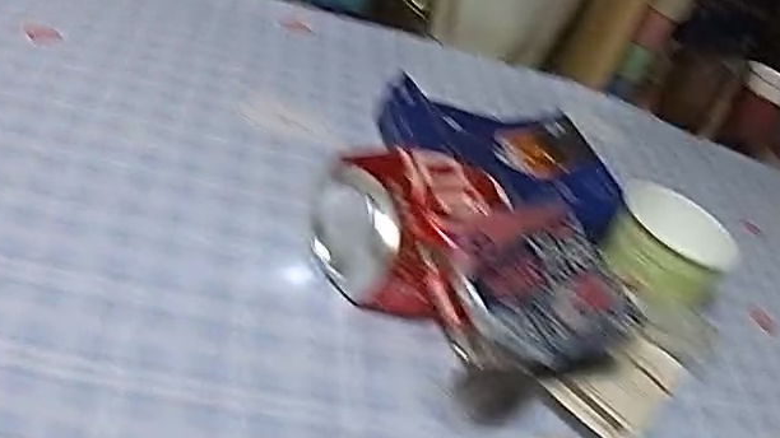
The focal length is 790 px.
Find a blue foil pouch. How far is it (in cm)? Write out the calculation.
Location: (543, 162)
Endpoints: (388, 90), (622, 198)
Span in pixels = √((622 - 388)² + (198 - 90)²) = 258 px
Actual span ≈ 17.6 cm
Distance from the camera = focal length · actual span / span in pixels = 790 · 17.6 / 258 = 53.9 cm
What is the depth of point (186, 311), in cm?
34.8
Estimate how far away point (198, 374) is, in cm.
32.3
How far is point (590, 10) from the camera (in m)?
0.80
